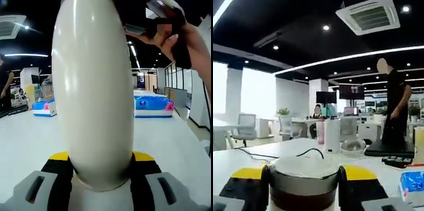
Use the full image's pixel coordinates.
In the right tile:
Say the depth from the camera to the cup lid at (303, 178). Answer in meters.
0.084 m from the camera.
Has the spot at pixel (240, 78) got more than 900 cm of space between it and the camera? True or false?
false
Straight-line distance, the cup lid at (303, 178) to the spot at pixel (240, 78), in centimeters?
About 529.2 cm.
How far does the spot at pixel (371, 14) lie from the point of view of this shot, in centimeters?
Maybe 201.8 cm.
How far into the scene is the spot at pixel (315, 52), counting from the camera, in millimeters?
4426 mm, roughly.
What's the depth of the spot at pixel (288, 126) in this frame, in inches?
Approximately 144.1 in.
